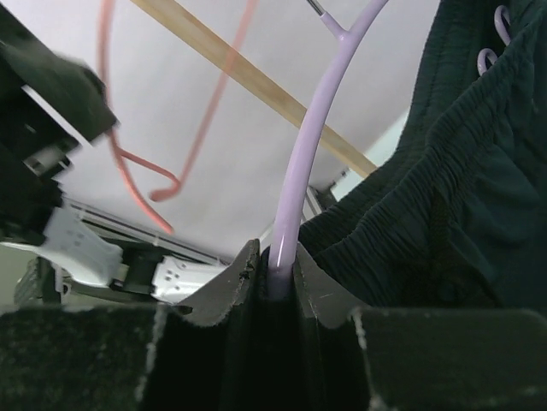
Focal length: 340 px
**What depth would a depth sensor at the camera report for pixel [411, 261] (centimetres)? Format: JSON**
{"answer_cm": 16}

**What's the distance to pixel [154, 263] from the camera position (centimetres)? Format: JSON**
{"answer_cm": 52}

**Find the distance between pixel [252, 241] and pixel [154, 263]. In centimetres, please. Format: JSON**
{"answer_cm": 43}

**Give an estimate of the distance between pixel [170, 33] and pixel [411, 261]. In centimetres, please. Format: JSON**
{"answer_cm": 52}

